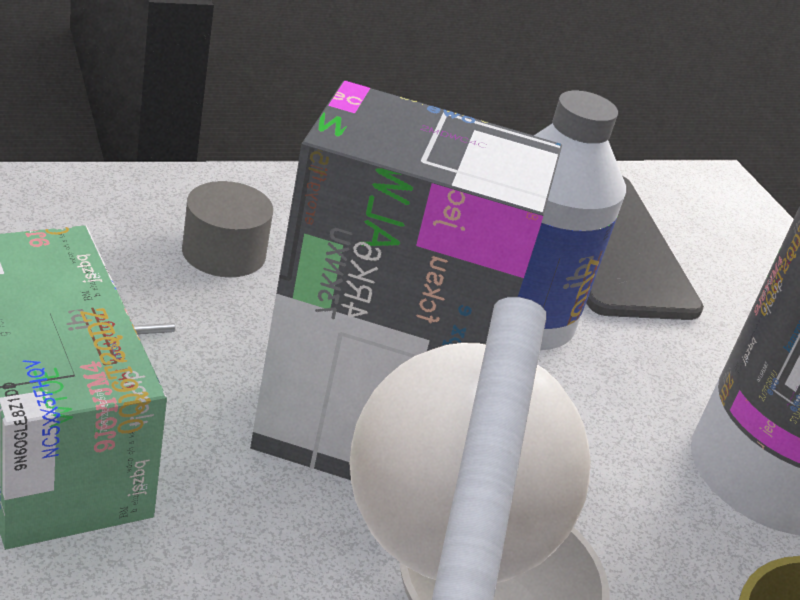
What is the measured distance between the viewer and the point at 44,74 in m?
2.25

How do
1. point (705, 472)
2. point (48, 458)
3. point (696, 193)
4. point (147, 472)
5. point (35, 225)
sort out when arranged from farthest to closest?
1. point (696, 193)
2. point (35, 225)
3. point (705, 472)
4. point (147, 472)
5. point (48, 458)

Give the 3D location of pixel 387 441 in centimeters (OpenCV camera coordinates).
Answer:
(-0.3, 3.1, 26.5)

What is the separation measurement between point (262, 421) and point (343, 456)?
0.04 metres

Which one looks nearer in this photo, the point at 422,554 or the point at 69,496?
the point at 422,554

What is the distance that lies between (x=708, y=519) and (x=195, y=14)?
4.064 feet

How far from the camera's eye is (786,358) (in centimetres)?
53.3

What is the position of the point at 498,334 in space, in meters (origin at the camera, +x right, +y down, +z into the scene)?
(0.021, 0.007, 0.258)

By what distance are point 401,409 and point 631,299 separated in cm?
44.7

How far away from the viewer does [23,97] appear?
2.17 meters

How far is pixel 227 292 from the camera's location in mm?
637

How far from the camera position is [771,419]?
1.798ft

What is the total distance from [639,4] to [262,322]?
274.5cm

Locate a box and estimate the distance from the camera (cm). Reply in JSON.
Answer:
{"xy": [390, 258], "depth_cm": 47.2}

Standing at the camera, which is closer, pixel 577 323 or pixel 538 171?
pixel 538 171

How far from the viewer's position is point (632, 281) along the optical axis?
0.71 metres

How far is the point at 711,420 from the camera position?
587mm

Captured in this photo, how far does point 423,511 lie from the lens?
0.853ft

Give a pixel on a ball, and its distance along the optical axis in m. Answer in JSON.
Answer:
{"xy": [429, 453], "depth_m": 0.259}
